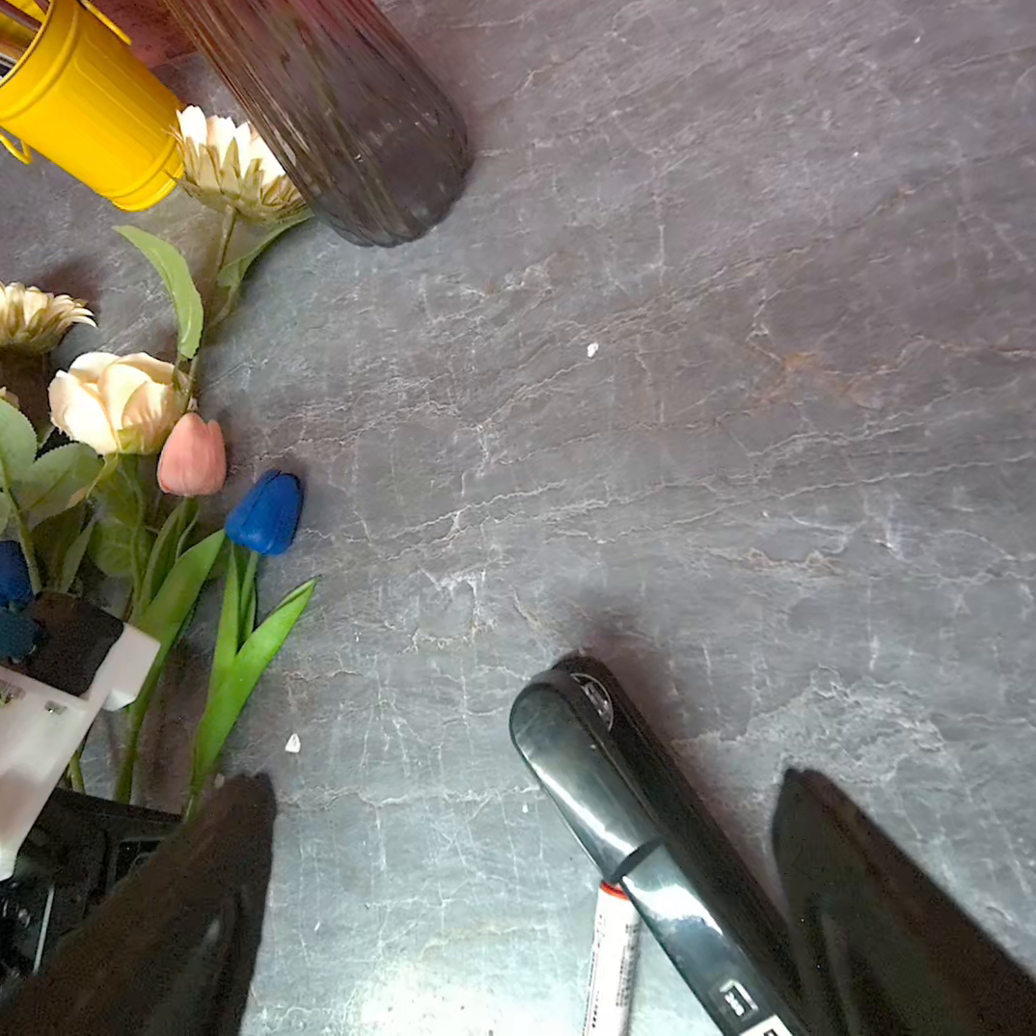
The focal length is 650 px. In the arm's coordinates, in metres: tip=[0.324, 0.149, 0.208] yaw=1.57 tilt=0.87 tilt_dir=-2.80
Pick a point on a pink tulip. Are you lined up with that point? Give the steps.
Pink tulip: at (191, 450)
Where the gripper would land if lowered vertically: (695, 739)
Error right in the image ≈ -0.268 m
Error up in the image ≈ 0.138 m
Image right, in the arm's axes = (cos(yaw), sin(yaw)) = (cos(1.57), sin(1.57)) = (0.001, 1.000)
Image up, in the arm's axes = (-sin(yaw), cos(yaw)) = (-1.000, 0.001)
Move = error right × image right + error up × image up = -0.268 × (0.001, 1.000) + 0.138 × (-1.000, 0.001) = (-0.138, -0.268) m
Target = tip + move = (0.324, 0.149) + (-0.138, -0.268) = (0.186, -0.119) m
Length of the move = √((-0.138)² + (-0.268)²) = 0.301 m
Lined up (within 0.02 m)? 0.301 ≥ 0.02, so no
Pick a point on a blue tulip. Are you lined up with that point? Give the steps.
Blue tulip: at (266, 510)
Where the gripper would land if lowered vertically: (695, 739)
Error right in the image ≈ -0.210 m
Error up in the image ≈ 0.101 m
Image right, in the arm's axes = (cos(yaw), sin(yaw)) = (cos(1.57), sin(1.57)) = (0.001, 1.000)
Image up, in the arm's axes = (-sin(yaw), cos(yaw)) = (-1.000, 0.001)
Move = error right × image right + error up × image up = -0.210 × (0.001, 1.000) + 0.101 × (-1.000, 0.001) = (-0.101, -0.210) m
Target = tip + move = (0.324, 0.149) + (-0.101, -0.210) = (0.223, -0.061) m
Length of the move = √((-0.101)² + (-0.210)²) = 0.233 m
Lined up (within 0.02 m)? 0.233 ≥ 0.02, so no
